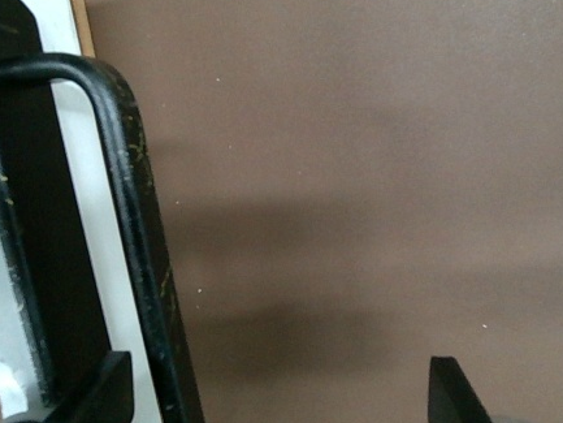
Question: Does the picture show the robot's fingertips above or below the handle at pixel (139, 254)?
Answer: Below.

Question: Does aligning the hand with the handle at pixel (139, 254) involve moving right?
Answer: No.

